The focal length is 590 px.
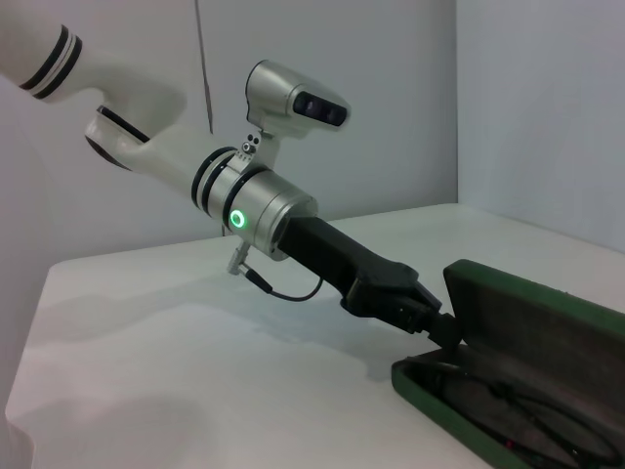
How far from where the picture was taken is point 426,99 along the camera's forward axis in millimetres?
945

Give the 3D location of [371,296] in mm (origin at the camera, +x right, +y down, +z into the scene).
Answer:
(38, 44, 424)

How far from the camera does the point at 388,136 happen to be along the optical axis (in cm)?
93.7

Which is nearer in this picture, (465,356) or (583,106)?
(465,356)

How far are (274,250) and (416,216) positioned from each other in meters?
0.50

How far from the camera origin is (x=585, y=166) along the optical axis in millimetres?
715

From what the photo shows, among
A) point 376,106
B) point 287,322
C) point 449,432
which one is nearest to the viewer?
point 449,432

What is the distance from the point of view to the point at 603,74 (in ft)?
2.19

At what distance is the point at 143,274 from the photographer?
73.3 centimetres

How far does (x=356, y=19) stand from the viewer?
0.87m

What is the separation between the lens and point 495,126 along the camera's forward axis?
87.0 centimetres

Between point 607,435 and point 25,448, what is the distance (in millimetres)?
375

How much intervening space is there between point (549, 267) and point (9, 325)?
70.0 centimetres

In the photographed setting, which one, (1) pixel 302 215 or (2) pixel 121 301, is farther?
(2) pixel 121 301

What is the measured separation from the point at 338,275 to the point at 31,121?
1.701ft

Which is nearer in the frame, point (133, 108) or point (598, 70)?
point (133, 108)

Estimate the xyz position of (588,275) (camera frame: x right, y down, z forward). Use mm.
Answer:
(291, 42, 644)

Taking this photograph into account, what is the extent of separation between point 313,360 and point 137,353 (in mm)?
161

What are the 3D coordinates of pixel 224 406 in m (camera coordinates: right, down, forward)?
(-0.070, 0.126, 0.437)

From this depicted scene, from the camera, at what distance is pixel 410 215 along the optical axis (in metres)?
0.94

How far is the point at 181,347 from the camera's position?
1.758 feet

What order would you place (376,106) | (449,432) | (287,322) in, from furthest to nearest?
(376,106)
(287,322)
(449,432)

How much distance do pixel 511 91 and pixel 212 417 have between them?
0.62 metres
